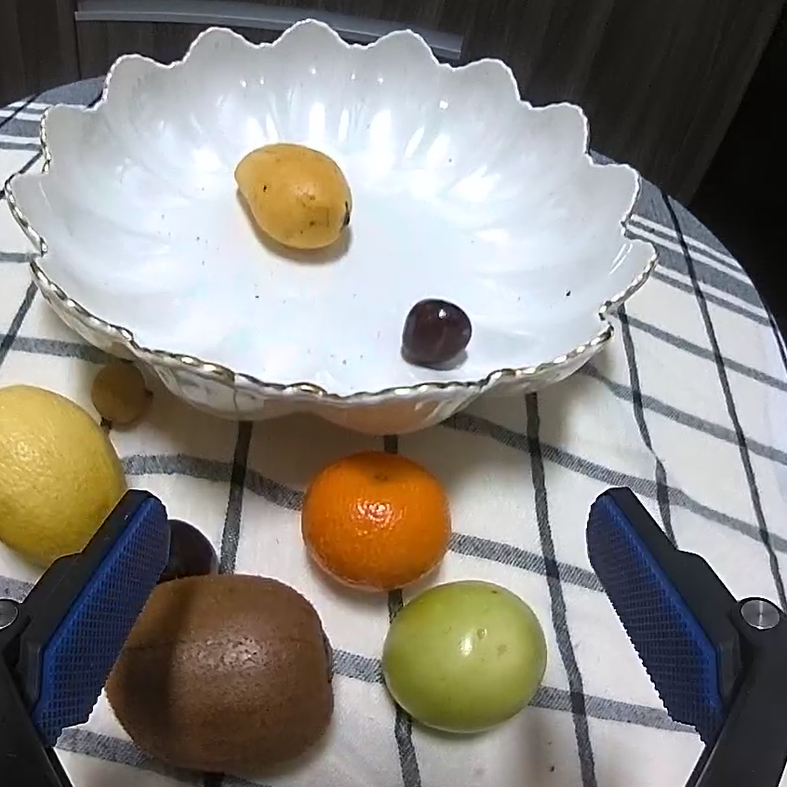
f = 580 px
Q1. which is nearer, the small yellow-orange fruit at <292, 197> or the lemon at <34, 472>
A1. The lemon.

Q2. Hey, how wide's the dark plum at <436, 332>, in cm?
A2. 2.7 cm.

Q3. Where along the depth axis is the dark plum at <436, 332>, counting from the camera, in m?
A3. 0.225 m.

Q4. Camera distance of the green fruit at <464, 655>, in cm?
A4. 13.4 cm.

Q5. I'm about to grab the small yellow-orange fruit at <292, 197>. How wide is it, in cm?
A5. 4.8 cm.

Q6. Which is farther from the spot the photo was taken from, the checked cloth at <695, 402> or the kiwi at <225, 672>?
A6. The checked cloth.

